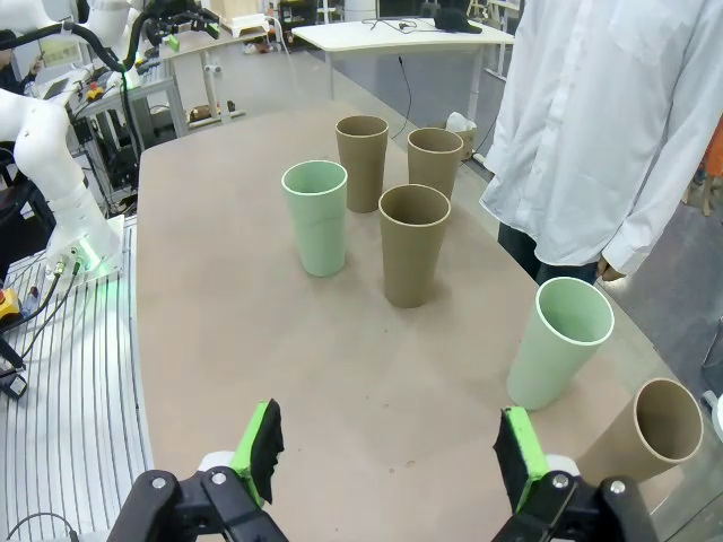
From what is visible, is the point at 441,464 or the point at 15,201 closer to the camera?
the point at 441,464

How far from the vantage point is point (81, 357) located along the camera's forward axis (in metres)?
0.677

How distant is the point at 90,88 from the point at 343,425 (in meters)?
2.478

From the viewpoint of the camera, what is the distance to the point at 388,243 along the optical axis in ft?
1.615

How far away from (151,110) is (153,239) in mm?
2688

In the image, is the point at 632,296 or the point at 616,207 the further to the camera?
the point at 632,296

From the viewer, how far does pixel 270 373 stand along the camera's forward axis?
1.660 feet

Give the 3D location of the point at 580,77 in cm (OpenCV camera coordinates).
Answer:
(37.6, -35.5, 56.2)

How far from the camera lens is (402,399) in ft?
1.564

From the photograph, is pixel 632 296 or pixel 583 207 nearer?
pixel 583 207

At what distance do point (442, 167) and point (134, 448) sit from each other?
26.48 inches

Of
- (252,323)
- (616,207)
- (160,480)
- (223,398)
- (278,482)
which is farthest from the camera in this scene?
(616,207)

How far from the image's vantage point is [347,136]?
2.004 ft

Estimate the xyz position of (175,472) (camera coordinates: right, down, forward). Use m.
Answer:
(-0.221, 0.225, 0.409)

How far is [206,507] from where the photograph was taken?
0.269 feet

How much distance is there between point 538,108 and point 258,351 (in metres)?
0.670

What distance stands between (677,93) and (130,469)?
108.0cm

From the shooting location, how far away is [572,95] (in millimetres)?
596

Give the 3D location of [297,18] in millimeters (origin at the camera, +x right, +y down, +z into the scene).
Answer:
(-845, -3495, 4497)

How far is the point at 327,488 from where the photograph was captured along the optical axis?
403 millimetres

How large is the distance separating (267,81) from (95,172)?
8.081 ft

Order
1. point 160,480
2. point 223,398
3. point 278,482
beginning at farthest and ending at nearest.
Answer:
point 223,398 → point 278,482 → point 160,480

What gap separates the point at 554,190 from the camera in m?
0.712
